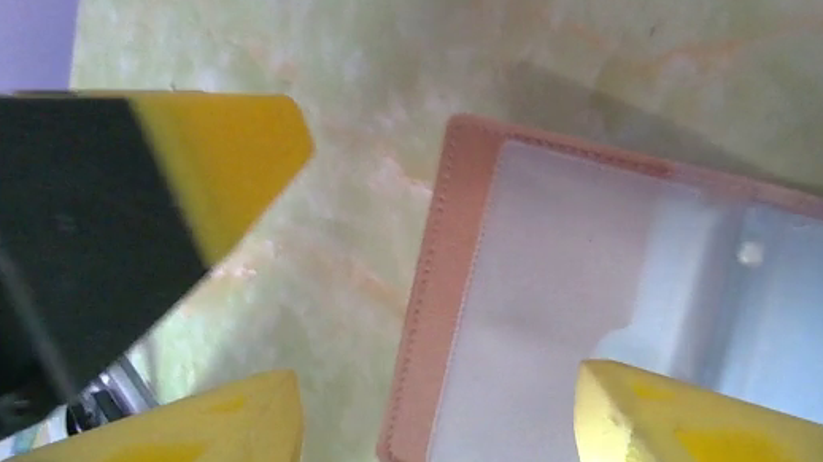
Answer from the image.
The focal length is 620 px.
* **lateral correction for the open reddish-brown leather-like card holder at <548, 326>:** right: 1.3 inches
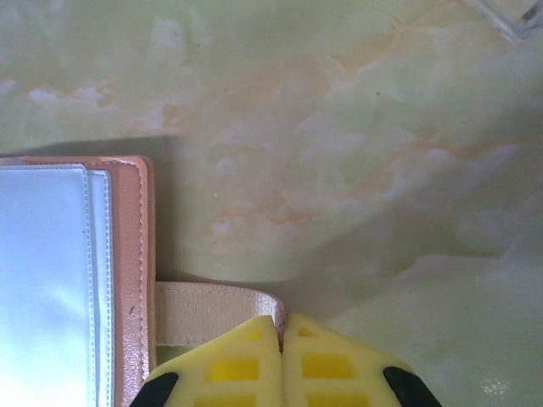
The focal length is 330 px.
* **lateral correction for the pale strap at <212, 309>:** left: 0.9 inches
